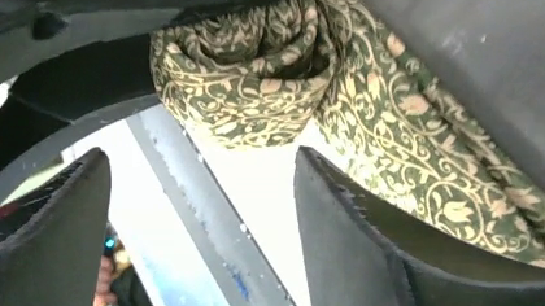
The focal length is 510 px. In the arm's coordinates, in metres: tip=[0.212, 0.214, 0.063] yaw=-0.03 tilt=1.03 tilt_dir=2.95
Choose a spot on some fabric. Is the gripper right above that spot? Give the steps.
Fabric: at (245, 78)
Going straight down, the gripper lands at: (285, 119)
Error right in the picture ≈ -0.009 m
Error up in the picture ≈ 0.015 m
Picture right, in the arm's axes = (cos(yaw), sin(yaw)) = (cos(-0.03), sin(-0.03)) = (1.000, -0.030)
Picture up, in the arm's axes = (-sin(yaw), cos(yaw)) = (0.030, 1.000)
Move = error right × picture right + error up × picture up = -0.009 × (1.000, -0.030) + 0.015 × (0.030, 1.000) = (-0.009, 0.015) m
Goal = tip + move = (0.212, 0.214) + (-0.009, 0.015) = (0.203, 0.229) m
Distance to move = √((-0.009)² + 0.015²) = 0.017 m
Lined up (within 0.02 m)? 0.017 < 0.02, so yes
